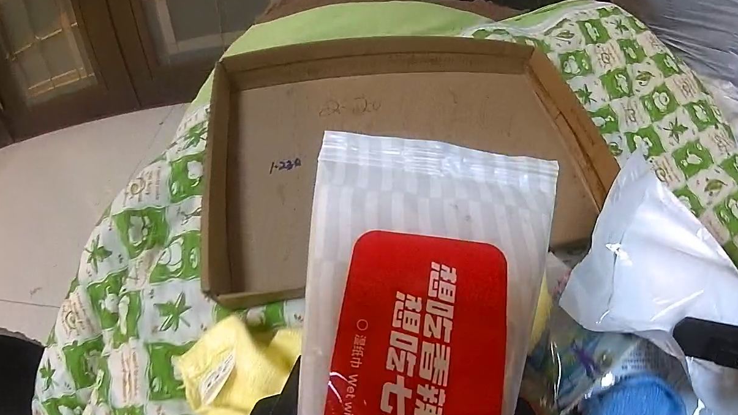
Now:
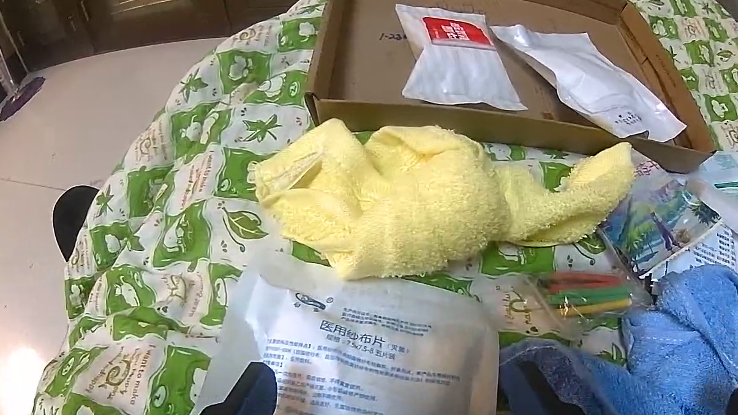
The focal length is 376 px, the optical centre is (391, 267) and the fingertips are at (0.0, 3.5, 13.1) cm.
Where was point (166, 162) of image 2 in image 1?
[95, 334]
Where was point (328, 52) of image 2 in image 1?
[217, 222]
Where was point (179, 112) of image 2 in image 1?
[92, 284]
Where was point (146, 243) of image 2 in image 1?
out of view
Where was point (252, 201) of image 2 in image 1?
[185, 402]
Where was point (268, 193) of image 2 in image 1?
[197, 399]
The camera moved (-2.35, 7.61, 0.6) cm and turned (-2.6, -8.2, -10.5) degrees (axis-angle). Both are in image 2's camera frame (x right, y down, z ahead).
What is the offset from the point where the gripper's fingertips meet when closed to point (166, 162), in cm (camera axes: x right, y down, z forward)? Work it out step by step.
In image 1: (95, 334)
Lens distortion: too large to triangulate
Depth: about 22.0 cm
Right of the camera: about -15.7 cm
Down from the camera: about -7.3 cm
From the fingertips = (right, down, depth) - fingertips = (-15.7, -7.3, 22.0) - (0.0, 3.5, 13.1) = (-15.7, -10.8, 8.9) cm
Would closing now pinch that exact spot? no
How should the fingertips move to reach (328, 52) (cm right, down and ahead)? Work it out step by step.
In image 1: (217, 222)
Lens distortion: too large to triangulate
Depth: about 19.8 cm
Right of the camera: about -3.8 cm
Down from the camera: about -13.0 cm
From the fingertips = (right, down, depth) - fingertips = (-3.8, -13.0, 19.8) - (0.0, 3.5, 13.1) = (-3.8, -16.5, 6.7) cm
Would closing now pinch that exact spot? no
